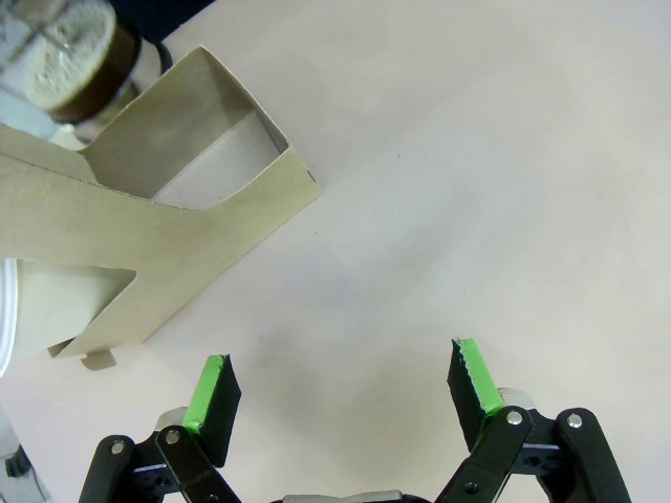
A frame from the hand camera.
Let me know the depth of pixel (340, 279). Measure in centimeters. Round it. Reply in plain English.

Measured from the camera, pixel (340, 279) is 25 centimeters away.

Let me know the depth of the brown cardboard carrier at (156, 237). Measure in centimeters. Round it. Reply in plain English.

Measured from the camera, the brown cardboard carrier at (156, 237) is 16 centimeters away.

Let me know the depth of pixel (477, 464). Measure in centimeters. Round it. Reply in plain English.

Measured from the camera, pixel (477, 464) is 7 centimeters away.

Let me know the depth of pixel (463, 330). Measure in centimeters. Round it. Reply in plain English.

Measured from the camera, pixel (463, 330) is 23 centimeters away.

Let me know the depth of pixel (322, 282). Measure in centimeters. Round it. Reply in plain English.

Measured from the camera, pixel (322, 282) is 25 centimeters away.

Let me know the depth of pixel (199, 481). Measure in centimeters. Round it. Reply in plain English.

Measured from the camera, pixel (199, 481) is 7 centimeters away.

